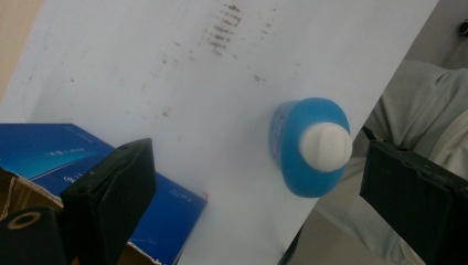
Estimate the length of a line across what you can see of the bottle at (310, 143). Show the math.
Real span ≈ 7.6 cm
Opposite edges: (301, 100), (321, 194)
Apparent span = √((321 − 301)² + (194 − 100)²) = 96 px
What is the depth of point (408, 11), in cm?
32.0
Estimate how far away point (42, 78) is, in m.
0.369
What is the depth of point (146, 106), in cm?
35.8
